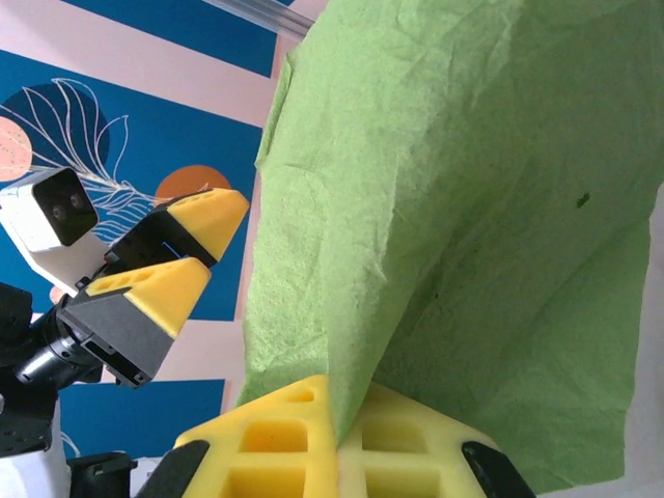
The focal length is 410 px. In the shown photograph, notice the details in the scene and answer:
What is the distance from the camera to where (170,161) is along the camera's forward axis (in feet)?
2.522

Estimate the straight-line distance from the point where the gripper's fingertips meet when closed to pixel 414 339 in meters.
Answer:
0.022

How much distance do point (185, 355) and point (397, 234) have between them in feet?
2.687

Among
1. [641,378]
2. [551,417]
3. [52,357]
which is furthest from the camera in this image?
[52,357]

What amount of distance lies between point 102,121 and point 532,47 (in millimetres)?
784

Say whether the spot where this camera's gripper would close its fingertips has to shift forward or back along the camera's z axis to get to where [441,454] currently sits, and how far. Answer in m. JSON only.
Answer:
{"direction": "back", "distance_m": 0.034}

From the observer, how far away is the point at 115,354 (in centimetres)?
22.9

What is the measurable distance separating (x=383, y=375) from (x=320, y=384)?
19 mm

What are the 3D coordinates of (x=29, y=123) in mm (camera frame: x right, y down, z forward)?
(-484, -201, 650)

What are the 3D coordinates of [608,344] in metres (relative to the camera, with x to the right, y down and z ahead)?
(0.087, 0.030, 0.126)

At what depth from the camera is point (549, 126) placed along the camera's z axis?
0.085m

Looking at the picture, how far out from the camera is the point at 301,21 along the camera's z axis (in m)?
0.865

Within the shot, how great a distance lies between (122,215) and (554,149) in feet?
2.521

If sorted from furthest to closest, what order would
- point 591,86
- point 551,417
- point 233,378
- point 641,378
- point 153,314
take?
point 233,378 > point 641,378 > point 153,314 > point 551,417 > point 591,86

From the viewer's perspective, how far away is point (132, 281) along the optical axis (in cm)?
21.1

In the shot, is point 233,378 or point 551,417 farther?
point 233,378

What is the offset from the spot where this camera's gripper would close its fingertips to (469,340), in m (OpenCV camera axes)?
(0.034, -0.010, 0.011)

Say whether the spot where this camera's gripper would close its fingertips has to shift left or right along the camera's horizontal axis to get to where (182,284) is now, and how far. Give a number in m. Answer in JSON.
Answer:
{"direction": "left", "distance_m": 0.079}

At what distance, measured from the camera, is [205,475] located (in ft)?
0.180

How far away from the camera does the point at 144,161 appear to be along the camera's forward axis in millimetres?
745

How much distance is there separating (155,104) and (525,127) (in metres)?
0.797

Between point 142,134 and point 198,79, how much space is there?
155 millimetres

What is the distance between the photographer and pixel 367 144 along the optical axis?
0.256ft

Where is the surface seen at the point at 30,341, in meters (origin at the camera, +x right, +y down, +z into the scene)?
(-0.213, 0.066, 0.286)

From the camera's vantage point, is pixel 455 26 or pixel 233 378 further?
pixel 233 378

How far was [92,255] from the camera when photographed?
0.934 feet

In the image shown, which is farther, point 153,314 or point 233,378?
point 233,378
